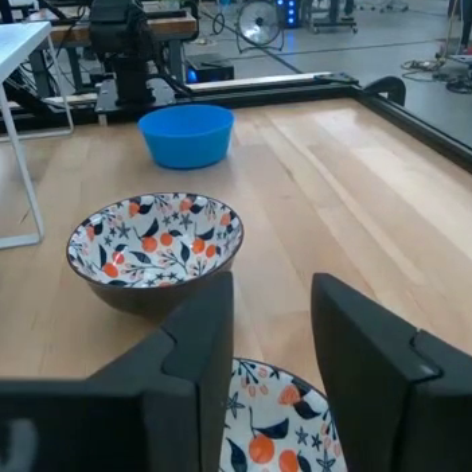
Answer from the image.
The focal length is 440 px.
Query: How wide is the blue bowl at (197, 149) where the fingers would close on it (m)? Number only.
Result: 0.105
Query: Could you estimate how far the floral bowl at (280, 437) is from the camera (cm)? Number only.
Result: 19.3
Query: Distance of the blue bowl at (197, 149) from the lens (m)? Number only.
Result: 0.537
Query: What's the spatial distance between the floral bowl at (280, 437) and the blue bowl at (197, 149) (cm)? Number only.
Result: 39.9
